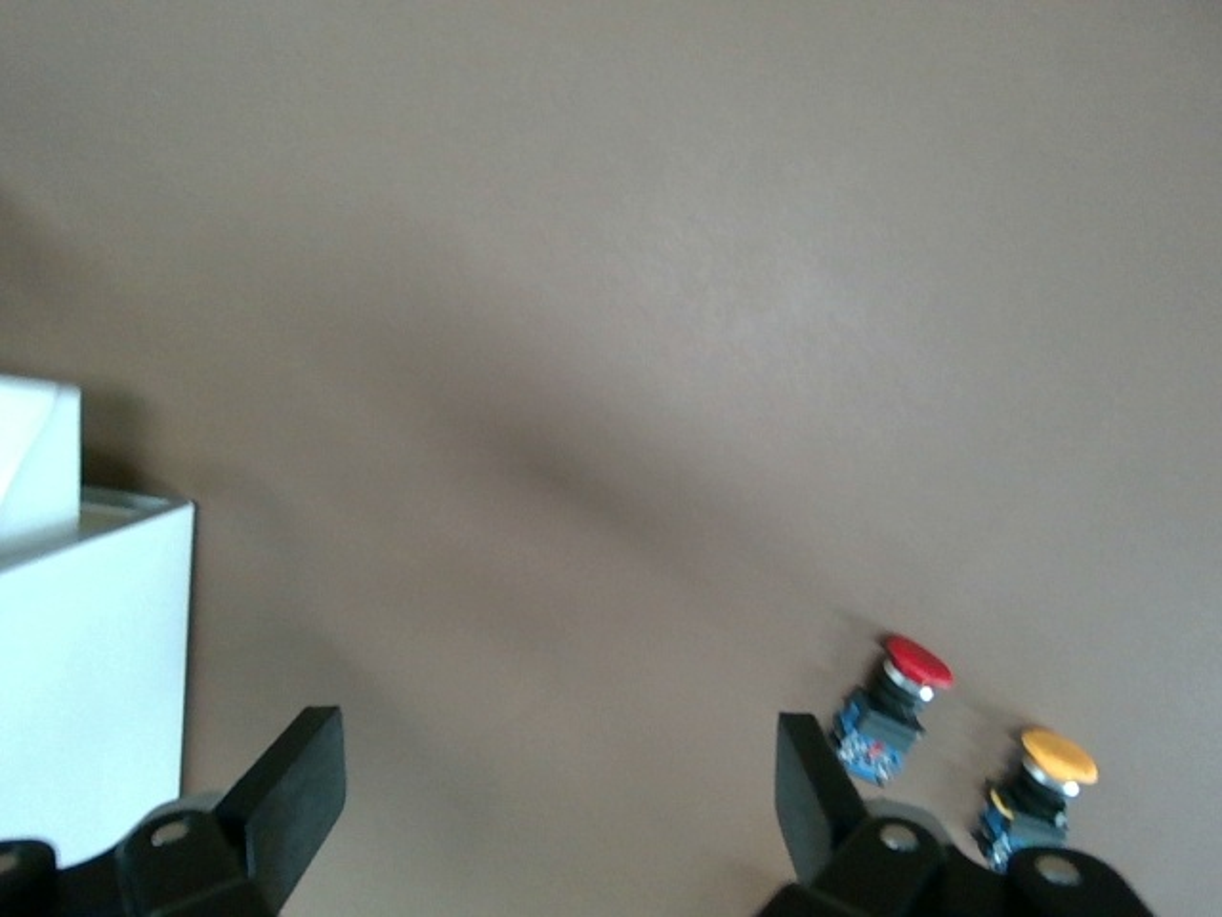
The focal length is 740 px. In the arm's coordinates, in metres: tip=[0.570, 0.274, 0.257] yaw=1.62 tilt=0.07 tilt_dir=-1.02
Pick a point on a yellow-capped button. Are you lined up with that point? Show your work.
Yellow-capped button: pixel (1058, 755)
Where the gripper would land: (620, 497)
Gap right in the image: about 0.246 m
Gap up in the image: about -0.144 m
Image right, in the arm's axes = (cos(yaw), sin(yaw)) = (cos(1.62), sin(1.62)) = (-0.049, 0.999)
Image up, in the arm's axes = (-sin(yaw), cos(yaw)) = (-0.999, -0.049)
Move = gap right * image right + gap up * image up = 0.246 * (-0.049, 0.999) + (-0.144) * (-0.999, -0.049) = (0.132, 0.253) m
New position = tip + move = (0.570, 0.274) + (0.132, 0.253) = (0.702, 0.527) m
Distance to move = sqrt(0.132^2 + 0.253^2) = 0.285 m
Lined up (within 0.02 m)? 0.285 >= 0.02, so no
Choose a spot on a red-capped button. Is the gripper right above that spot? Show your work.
Red-capped button: pixel (913, 660)
Where the gripper would land: (620, 497)
Gap right in the image: about 0.162 m
Gap up in the image: about -0.088 m
Image right, in the arm's axes = (cos(yaw), sin(yaw)) = (cos(1.62), sin(1.62)) = (-0.049, 0.999)
Image up, in the arm's axes = (-sin(yaw), cos(yaw)) = (-0.999, -0.049)
Move = gap right * image right + gap up * image up = 0.162 * (-0.049, 0.999) + (-0.088) * (-0.999, -0.049) = (0.080, 0.166) m
New position = tip + move = (0.570, 0.274) + (0.080, 0.166) = (0.650, 0.440) m
Distance to move = sqrt(0.080^2 + 0.166^2) = 0.184 m
Lined up (within 0.02 m)? 0.184 >= 0.02, so no
